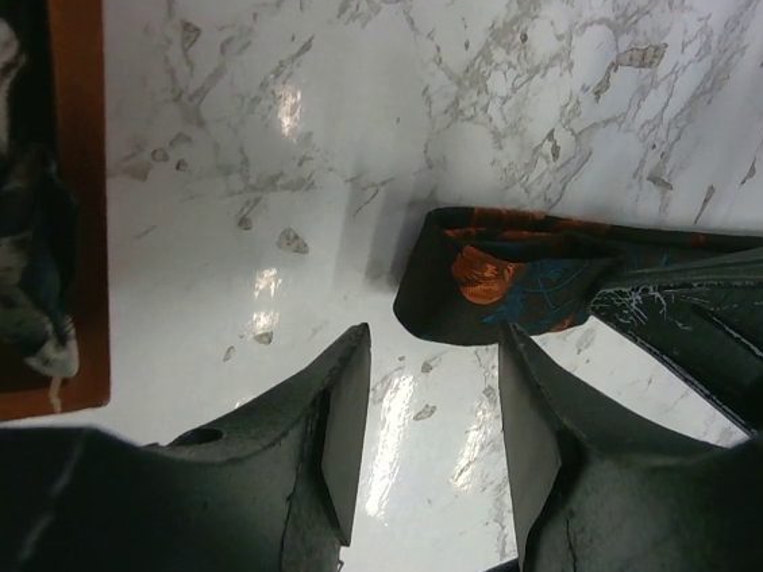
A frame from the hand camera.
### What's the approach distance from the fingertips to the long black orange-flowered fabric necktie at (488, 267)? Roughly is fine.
0.02 m

